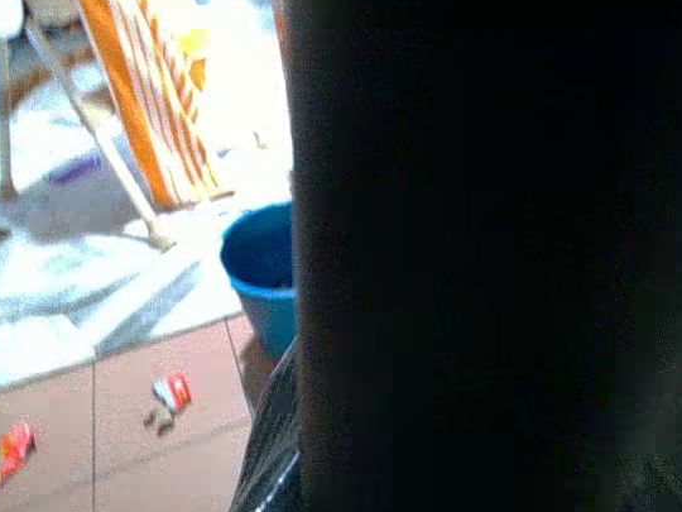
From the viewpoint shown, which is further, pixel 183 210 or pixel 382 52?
pixel 183 210

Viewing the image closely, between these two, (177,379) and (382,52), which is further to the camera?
(177,379)

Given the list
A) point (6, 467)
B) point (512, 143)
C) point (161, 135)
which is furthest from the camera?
point (161, 135)

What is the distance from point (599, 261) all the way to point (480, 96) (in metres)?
0.02

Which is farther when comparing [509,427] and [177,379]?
[177,379]

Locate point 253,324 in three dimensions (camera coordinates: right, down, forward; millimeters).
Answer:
(-160, 124, 947)

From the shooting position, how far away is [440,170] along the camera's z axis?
6.2 cm

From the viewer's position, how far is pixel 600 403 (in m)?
0.06

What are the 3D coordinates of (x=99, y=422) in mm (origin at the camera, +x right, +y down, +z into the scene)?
(-443, 305, 957)

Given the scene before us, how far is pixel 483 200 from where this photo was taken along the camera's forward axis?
0.202ft

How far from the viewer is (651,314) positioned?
61 millimetres

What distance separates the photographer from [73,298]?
3.947 feet

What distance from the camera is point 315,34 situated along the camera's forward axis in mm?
62

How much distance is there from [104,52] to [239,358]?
2.479 feet

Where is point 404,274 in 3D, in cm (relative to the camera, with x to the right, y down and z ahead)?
(0.8, 0.2, 6.5)

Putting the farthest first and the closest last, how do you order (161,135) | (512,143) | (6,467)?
1. (161,135)
2. (6,467)
3. (512,143)

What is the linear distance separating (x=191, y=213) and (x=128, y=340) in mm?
431

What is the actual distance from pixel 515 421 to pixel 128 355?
111.5cm

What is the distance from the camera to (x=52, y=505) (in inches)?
33.99

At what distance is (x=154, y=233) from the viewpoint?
1296mm

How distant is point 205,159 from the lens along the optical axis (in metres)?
1.44

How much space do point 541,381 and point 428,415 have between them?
0.052ft
